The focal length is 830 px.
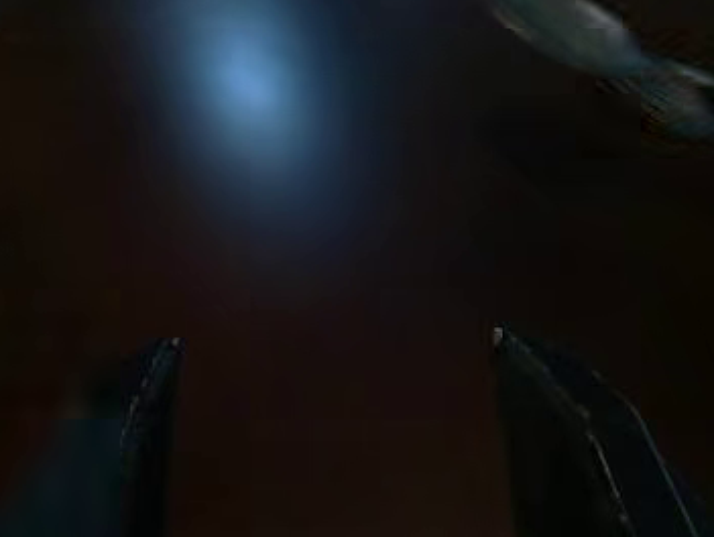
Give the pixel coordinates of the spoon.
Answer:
(568, 23)

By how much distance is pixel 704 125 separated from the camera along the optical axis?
26.7cm

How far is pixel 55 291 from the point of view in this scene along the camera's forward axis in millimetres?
302

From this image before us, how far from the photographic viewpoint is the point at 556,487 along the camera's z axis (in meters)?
0.090

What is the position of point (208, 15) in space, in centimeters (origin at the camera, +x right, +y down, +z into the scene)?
(-7.5, -12.7, 41.3)

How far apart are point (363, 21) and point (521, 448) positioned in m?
0.317

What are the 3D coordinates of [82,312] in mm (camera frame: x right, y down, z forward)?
(-99, 16, 294)

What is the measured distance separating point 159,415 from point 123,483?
16 millimetres

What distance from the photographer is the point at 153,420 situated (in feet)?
0.289

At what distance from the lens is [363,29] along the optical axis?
385 millimetres

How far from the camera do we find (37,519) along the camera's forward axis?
71 mm

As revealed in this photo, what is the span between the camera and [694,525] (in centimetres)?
7.6

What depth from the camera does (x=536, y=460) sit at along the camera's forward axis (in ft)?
0.318
